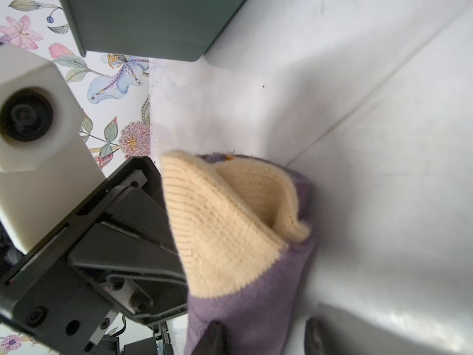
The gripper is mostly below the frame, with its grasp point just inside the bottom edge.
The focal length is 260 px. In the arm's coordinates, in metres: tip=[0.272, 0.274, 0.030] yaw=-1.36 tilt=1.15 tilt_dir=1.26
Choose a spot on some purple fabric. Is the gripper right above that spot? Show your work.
Purple fabric: at (254, 311)
Where the gripper would land: (258, 332)
Offset right in the picture: about 0.009 m
Offset up in the picture: about 0.011 m
Picture right, in the arm's axes = (cos(yaw), sin(yaw)) = (cos(-1.36), sin(-1.36)) = (0.209, -0.978)
Picture up, in the arm's axes = (-sin(yaw), cos(yaw)) = (0.978, 0.209)
Move = offset right * picture right + offset up * picture up = 0.009 * (0.209, -0.978) + 0.011 * (0.978, 0.209) = (0.013, -0.007) m
Goal = tip + move = (0.272, 0.274) + (0.013, -0.007) = (0.285, 0.267) m
Distance to move = sqrt(0.013^2 + (-0.007)^2) = 0.015 m
Lined up (within 0.02 m)? 0.015 < 0.02, so yes
